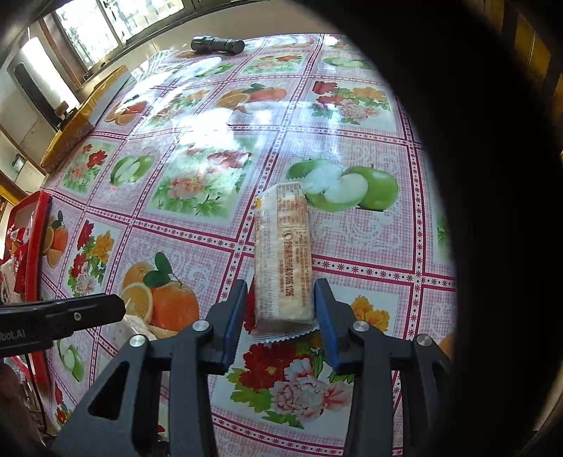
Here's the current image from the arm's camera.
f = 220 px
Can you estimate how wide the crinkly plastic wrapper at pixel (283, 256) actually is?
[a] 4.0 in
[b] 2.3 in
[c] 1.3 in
c
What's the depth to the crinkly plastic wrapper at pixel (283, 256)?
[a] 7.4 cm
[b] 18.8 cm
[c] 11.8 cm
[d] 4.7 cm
c
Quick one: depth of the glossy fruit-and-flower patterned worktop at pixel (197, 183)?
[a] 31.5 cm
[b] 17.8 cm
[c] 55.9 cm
b
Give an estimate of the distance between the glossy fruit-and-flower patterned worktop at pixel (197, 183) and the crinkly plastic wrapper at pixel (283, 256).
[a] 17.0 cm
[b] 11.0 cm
b
